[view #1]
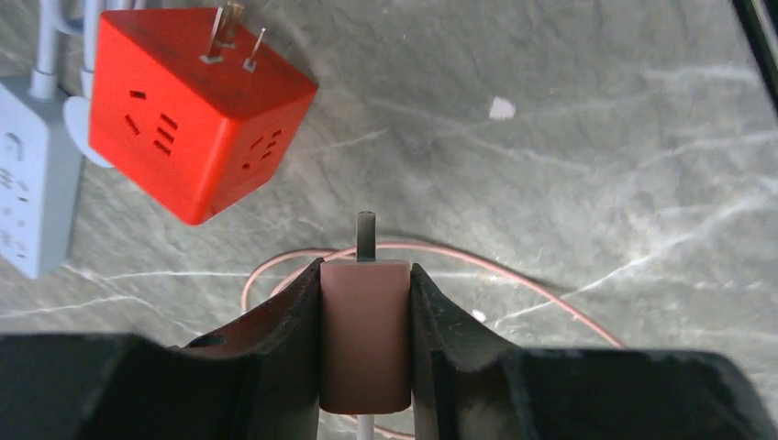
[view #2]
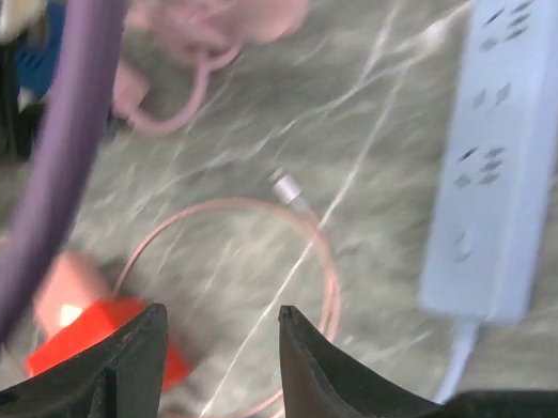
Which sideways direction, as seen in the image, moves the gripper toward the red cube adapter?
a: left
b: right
a: left
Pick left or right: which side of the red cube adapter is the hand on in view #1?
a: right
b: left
a: right
